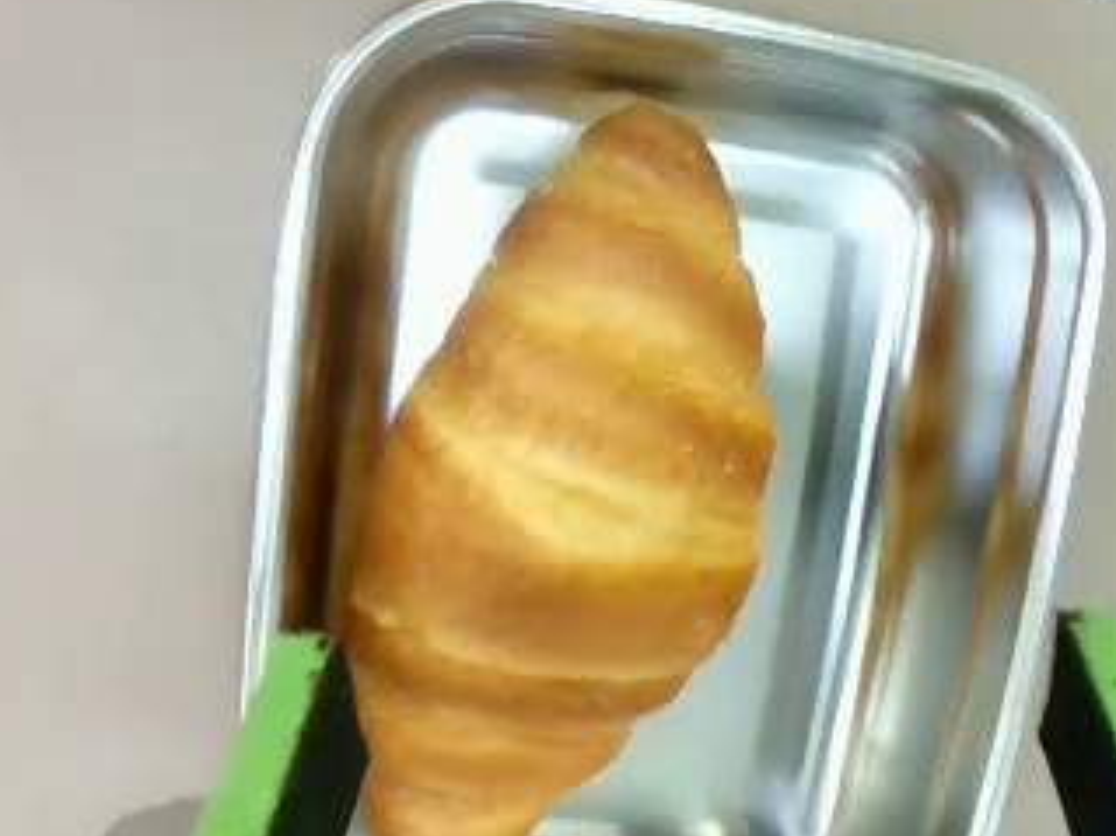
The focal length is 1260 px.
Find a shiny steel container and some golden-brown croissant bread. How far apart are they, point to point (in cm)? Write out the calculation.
Shiny steel container: pixel (1023, 250), depth ~ 21.0 cm
Golden-brown croissant bread: pixel (571, 477), depth ~ 19.2 cm
Gap in the image plane ~ 8.4 cm
Depth gap = 21.0 - 19.2 = 1.8 cm
Total distance = sqrt(gap in the image plane**2 + depth gap**2) = sqrt(8.4**2 + 1.8**2) = 8.6 cm
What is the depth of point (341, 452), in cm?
22.2
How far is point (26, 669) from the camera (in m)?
0.228
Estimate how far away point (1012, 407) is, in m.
0.214
